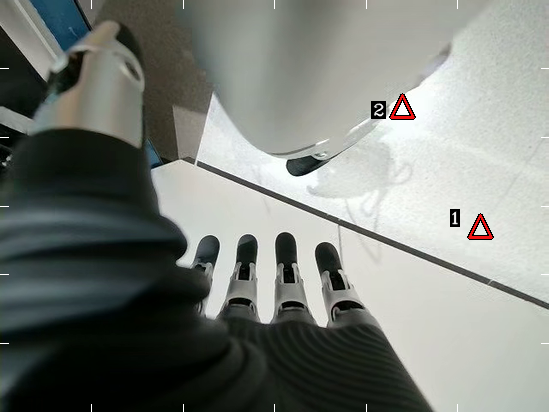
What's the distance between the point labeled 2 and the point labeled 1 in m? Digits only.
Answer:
0.304
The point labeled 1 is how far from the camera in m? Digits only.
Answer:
0.580
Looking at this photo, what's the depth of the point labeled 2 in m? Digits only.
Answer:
0.538
